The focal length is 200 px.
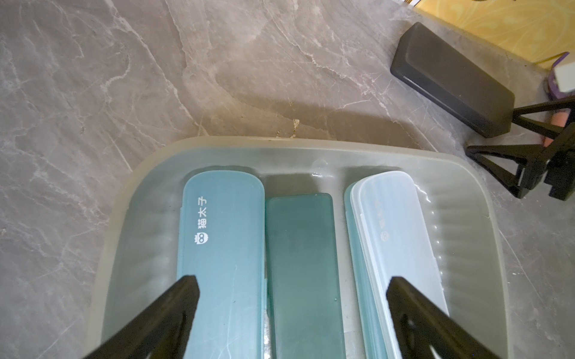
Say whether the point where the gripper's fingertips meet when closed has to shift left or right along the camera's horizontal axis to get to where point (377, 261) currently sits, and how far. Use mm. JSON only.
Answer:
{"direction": "right", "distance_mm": 91}

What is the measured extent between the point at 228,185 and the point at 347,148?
0.373 feet

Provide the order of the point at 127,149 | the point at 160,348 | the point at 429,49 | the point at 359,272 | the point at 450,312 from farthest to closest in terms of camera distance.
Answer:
the point at 429,49, the point at 450,312, the point at 359,272, the point at 127,149, the point at 160,348

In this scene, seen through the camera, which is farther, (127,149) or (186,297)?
(127,149)

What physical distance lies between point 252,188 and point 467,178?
9.20 inches

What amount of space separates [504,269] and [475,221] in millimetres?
49

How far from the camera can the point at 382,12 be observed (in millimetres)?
298

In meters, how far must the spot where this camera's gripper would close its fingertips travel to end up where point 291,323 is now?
0.120

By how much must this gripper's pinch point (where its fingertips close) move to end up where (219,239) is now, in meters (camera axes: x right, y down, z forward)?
(-0.062, 0.004, 0.084)

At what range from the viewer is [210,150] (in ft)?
0.513

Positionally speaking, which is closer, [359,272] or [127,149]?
[127,149]

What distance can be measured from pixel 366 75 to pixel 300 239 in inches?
8.81

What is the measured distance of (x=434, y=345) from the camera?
6.7cm

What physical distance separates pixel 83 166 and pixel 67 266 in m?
0.082

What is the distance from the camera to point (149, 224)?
0.548 ft

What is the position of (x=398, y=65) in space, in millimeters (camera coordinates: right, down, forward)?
(149, -140, 273)

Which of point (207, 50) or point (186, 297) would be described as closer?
point (186, 297)

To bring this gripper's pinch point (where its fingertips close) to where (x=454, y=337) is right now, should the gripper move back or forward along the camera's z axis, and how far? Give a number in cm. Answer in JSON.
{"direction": "back", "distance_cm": 3.4}

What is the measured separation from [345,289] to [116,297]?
0.207 metres

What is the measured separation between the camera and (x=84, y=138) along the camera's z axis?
18.5 cm

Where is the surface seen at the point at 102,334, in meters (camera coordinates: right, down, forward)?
(-0.115, 0.093, 0.123)

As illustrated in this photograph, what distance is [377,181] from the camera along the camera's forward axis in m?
0.216

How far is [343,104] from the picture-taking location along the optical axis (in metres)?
0.260

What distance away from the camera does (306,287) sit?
192 mm

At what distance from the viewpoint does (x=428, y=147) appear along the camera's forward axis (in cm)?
28.9

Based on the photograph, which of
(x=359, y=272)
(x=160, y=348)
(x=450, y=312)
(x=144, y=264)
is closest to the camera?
(x=160, y=348)

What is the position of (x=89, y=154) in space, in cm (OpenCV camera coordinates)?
(-18.3, -1.7, 18.4)
